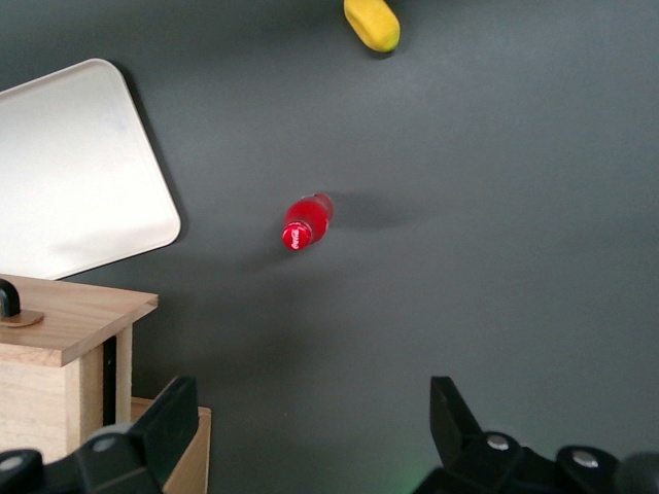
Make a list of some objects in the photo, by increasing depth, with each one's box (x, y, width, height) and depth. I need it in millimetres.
- wooden box: [0, 275, 158, 188]; 354 mm
- red bottle: [282, 193, 52, 57]; 424 mm
- yellow mango: [344, 0, 57, 52]; 473 mm
- white tray: [0, 60, 180, 219]; 582 mm

